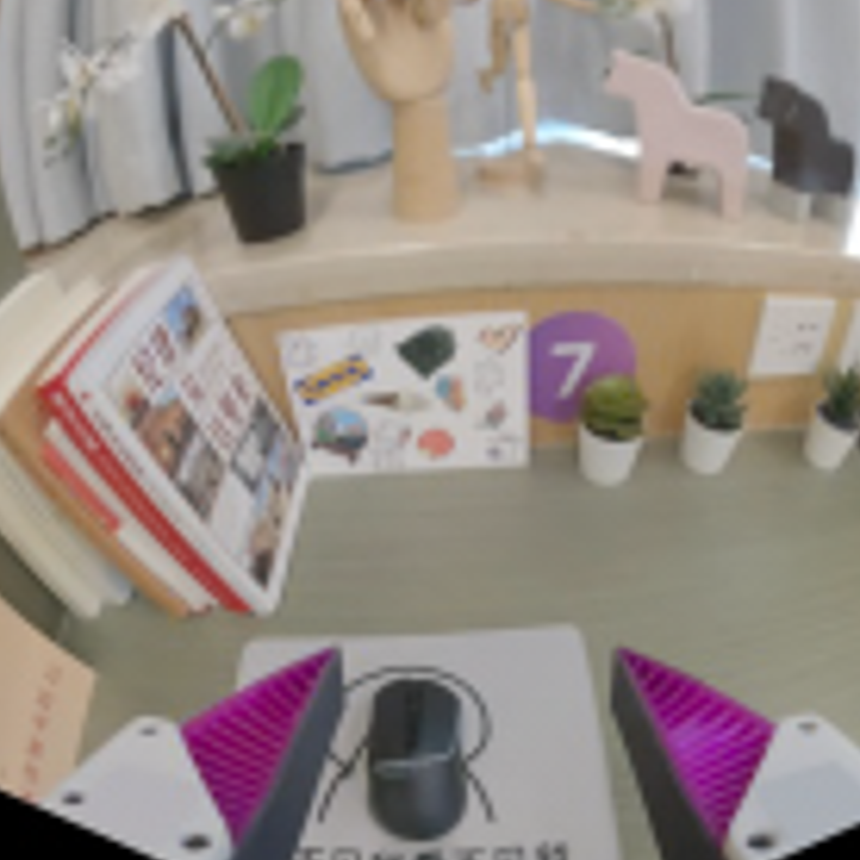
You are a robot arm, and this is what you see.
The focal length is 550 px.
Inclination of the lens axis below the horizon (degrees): 40°
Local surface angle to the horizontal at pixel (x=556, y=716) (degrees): 1°
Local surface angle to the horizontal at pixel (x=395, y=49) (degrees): 84°
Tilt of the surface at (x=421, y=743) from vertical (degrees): 72°
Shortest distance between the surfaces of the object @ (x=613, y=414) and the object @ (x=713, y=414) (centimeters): 4.5 cm
